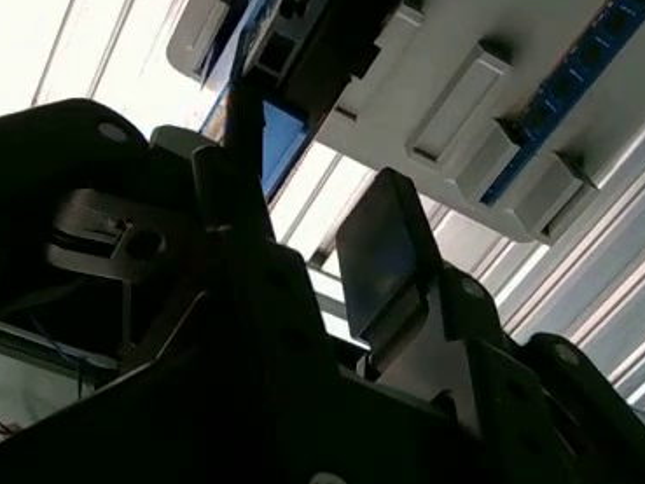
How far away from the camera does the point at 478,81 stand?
30.3 cm

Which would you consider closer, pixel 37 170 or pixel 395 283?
pixel 37 170

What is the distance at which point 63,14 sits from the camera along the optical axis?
28.5 cm

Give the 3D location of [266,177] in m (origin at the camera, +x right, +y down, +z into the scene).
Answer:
(-0.013, -0.015, 0.160)

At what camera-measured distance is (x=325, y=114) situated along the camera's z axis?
158 mm

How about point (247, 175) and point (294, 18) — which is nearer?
point (247, 175)

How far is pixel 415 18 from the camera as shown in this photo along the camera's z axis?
28.0cm

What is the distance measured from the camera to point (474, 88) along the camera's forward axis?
0.305 m

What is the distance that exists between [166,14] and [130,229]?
0.704 ft

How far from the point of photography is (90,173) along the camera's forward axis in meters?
0.099

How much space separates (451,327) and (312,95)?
0.229ft

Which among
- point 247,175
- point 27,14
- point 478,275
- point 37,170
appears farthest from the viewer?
point 478,275

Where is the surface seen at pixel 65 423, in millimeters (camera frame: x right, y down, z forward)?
(-25, 18, 67)

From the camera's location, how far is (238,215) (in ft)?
0.334

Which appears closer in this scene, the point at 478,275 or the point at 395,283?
the point at 395,283

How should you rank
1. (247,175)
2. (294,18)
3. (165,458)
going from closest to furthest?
(165,458), (247,175), (294,18)

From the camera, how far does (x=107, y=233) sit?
10.2 centimetres

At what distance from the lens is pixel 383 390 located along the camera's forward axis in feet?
0.291

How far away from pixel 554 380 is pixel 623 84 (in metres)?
0.240

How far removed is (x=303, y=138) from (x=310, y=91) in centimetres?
1.1

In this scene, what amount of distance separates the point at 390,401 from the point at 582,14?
0.259m

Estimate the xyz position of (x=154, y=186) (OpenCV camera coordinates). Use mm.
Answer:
(-27, -9, 109)

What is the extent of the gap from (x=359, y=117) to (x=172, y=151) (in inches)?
7.84
